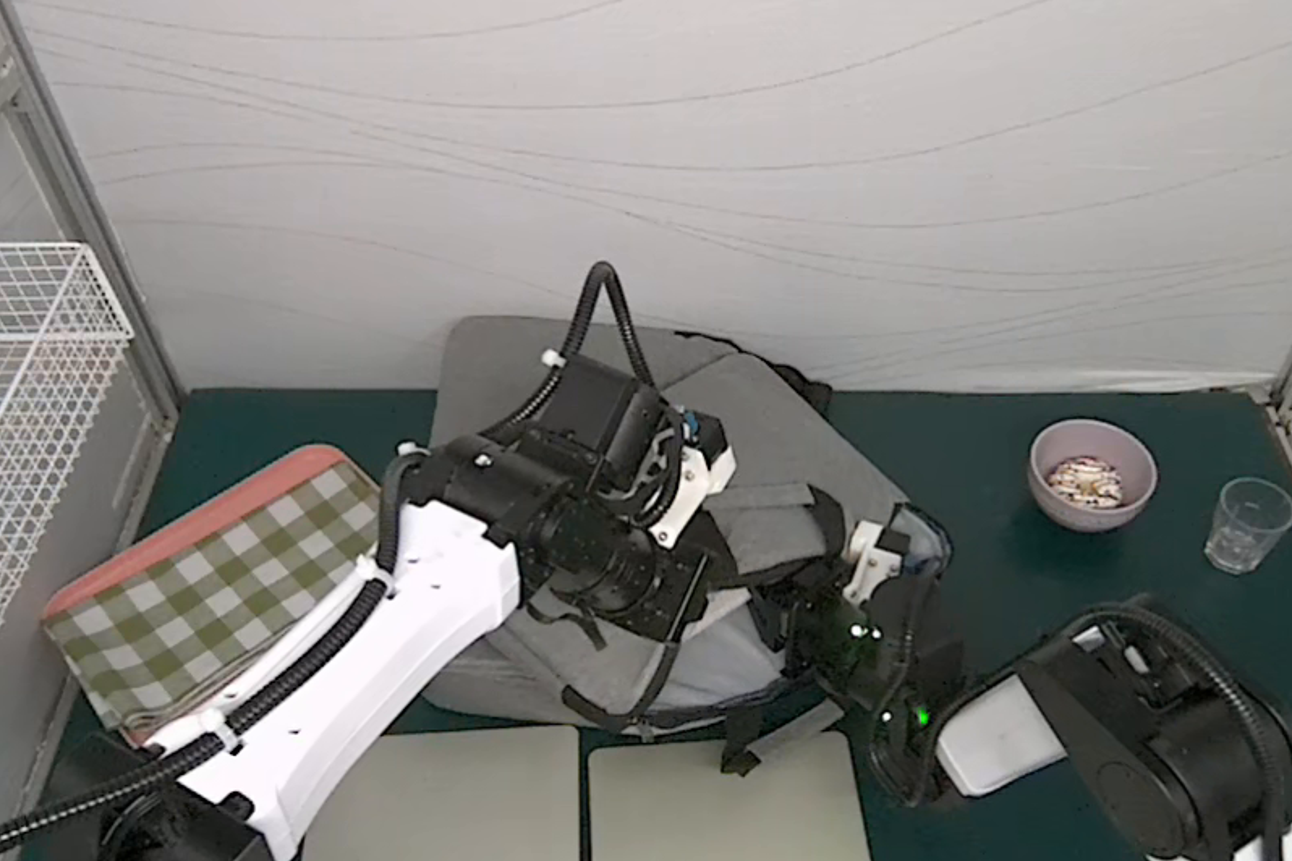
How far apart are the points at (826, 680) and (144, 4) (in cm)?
74.4
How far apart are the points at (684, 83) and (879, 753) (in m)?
0.566
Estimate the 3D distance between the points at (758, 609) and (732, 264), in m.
0.371
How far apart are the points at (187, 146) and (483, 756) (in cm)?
58.6
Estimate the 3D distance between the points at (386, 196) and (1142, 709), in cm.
78.4
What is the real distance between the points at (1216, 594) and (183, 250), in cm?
102.6
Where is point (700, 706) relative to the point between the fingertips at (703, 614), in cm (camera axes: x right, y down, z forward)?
-0.1, 8.0, 8.7
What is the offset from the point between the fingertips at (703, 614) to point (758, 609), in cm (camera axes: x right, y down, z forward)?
4.6, 0.8, 12.3
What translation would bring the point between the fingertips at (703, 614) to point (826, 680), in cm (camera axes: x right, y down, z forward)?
9.6, 5.9, 8.0
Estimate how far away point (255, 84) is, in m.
0.996
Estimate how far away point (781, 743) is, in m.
0.941
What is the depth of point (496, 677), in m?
0.944
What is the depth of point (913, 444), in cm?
111.4
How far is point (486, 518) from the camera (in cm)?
57.4
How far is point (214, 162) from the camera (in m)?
1.022
